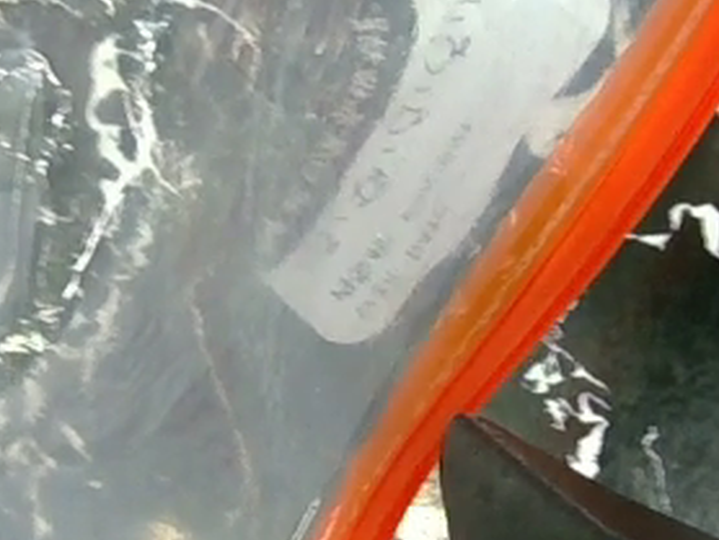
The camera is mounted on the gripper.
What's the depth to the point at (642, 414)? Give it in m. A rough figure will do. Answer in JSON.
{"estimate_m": 0.24}
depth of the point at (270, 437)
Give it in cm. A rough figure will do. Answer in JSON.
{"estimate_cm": 28}
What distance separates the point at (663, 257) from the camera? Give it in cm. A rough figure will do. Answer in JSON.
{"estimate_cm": 24}
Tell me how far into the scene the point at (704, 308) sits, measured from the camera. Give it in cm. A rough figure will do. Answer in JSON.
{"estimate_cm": 23}
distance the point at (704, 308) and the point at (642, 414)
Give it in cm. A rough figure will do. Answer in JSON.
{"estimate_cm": 3}
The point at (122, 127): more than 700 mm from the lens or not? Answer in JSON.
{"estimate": false}
